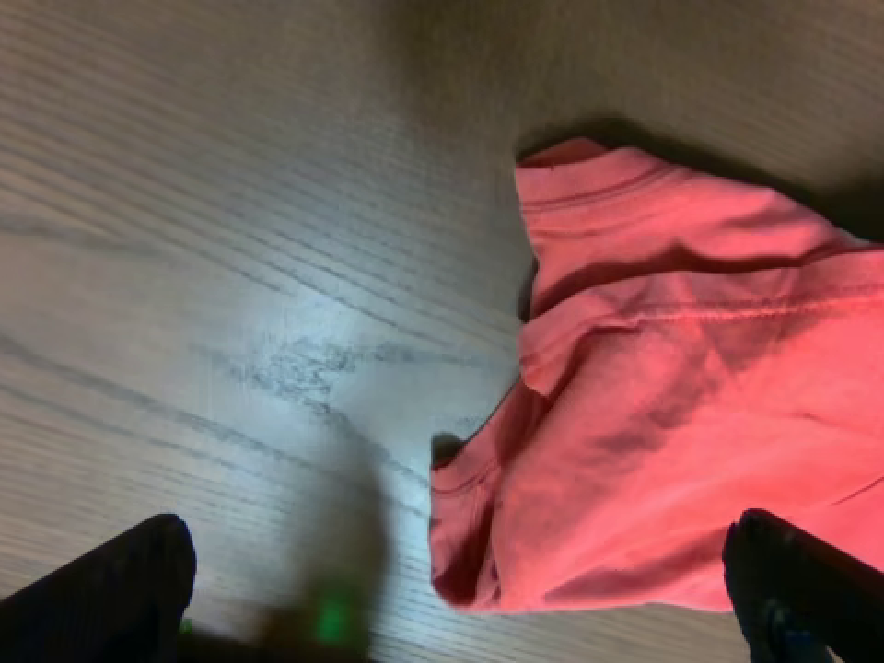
Query: Say how far the tool tip is from the red fabric at (778, 367).
Result: 0.196 meters
